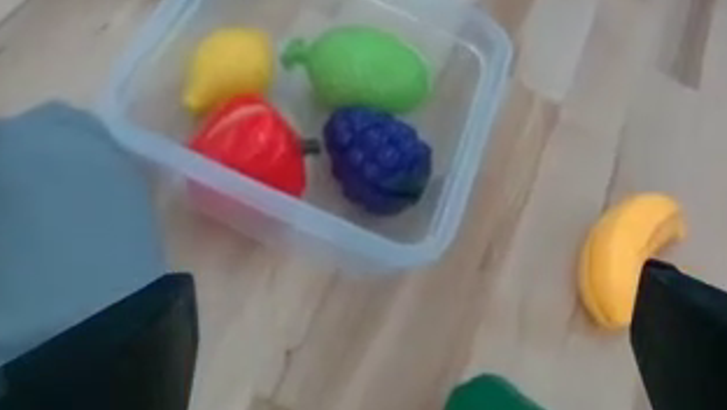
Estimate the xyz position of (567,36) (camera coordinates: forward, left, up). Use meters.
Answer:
(0.535, -0.144, 0.120)

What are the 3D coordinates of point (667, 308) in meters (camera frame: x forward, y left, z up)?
(0.096, -0.038, -0.013)

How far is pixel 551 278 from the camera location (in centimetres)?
42.0

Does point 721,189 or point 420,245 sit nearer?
point 420,245

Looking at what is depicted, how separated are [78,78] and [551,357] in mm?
291

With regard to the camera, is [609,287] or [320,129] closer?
[609,287]

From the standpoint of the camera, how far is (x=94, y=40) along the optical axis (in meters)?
0.418

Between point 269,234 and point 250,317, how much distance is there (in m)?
0.041

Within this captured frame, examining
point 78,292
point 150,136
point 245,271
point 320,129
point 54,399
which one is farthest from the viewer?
point 320,129

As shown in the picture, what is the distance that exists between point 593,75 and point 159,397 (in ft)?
1.572

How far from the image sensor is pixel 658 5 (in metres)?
0.585

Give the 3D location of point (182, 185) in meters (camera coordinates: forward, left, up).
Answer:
(0.361, 0.087, 0.010)

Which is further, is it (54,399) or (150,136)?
(150,136)

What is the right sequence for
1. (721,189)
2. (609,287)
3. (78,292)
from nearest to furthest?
(78,292) < (609,287) < (721,189)

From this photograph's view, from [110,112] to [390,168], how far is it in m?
0.135

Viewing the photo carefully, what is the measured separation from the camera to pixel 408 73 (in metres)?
0.412

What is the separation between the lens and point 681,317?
3.67 inches

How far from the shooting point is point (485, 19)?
0.410 metres

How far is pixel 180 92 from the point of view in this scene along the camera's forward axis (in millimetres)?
390

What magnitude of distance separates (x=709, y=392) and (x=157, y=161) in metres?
0.265

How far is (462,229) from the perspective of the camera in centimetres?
42.0

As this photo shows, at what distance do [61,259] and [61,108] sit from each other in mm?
78

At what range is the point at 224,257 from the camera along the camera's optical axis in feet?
1.220
